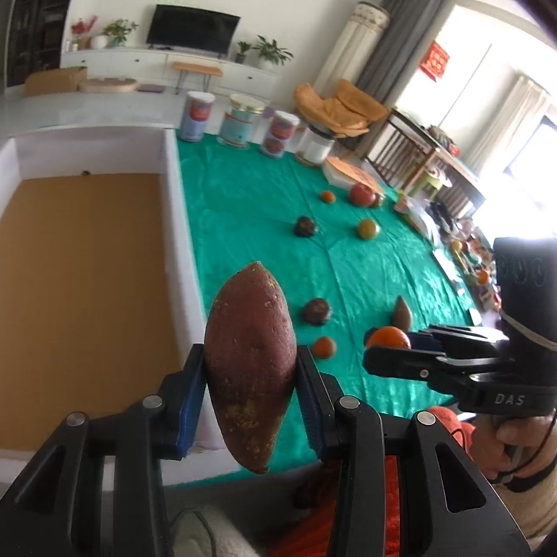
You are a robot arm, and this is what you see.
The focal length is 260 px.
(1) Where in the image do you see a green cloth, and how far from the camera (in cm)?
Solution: (x=252, y=214), 46.8 cm
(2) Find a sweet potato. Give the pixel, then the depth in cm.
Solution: (x=251, y=364), 9.5 cm
